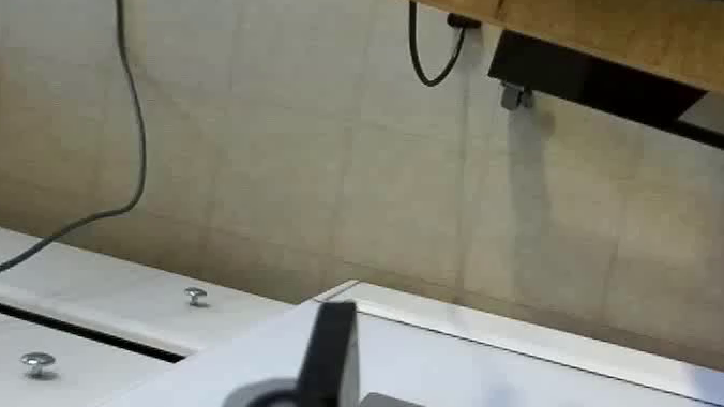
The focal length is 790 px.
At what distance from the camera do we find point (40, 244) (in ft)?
4.58

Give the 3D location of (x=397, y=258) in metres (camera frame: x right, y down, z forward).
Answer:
(0.061, 0.092, 1.303)

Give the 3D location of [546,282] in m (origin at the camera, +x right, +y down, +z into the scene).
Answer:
(0.295, 0.126, 1.229)

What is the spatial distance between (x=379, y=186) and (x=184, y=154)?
1.191 feet

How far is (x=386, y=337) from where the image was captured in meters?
1.00

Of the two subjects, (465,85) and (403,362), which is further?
(465,85)

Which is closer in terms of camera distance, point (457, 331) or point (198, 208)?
point (457, 331)

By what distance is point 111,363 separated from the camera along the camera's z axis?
95.9 centimetres

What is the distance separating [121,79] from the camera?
1438mm

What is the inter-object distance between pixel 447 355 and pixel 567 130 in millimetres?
443

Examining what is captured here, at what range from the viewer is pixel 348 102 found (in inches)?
51.71

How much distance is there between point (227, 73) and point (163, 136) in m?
0.17

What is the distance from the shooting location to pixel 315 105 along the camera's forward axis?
1333 millimetres

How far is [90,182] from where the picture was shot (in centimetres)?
147.2

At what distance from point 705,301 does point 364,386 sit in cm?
63.4

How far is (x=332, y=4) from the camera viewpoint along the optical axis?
1.31 meters

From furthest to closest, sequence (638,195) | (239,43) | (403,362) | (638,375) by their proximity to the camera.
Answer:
(239,43)
(638,195)
(638,375)
(403,362)
